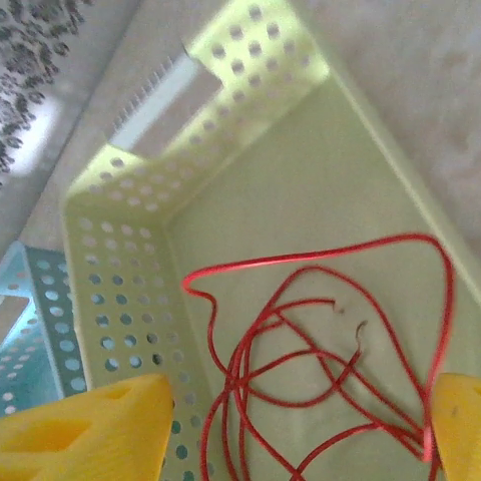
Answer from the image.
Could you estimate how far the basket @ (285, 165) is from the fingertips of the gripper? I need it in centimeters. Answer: My estimate: 19.7 cm.
